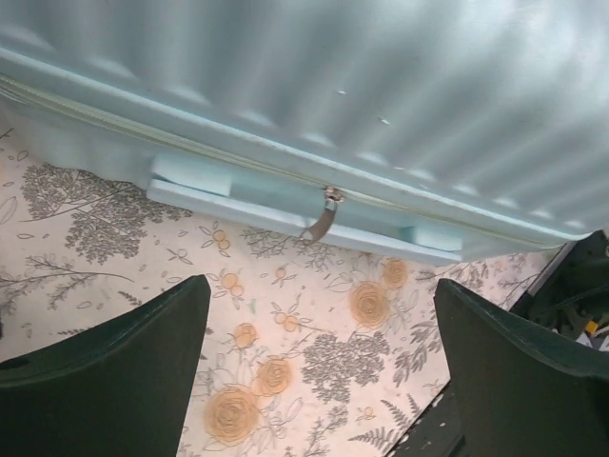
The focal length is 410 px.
After turning this image a quarter turn clockwise, is the zipper @ 32,97 above or below the luggage @ 472,129? above
To centre the zipper @ 32,97 in the photo, should the zipper @ 32,97 be slid right or left, as seen from the camera? right
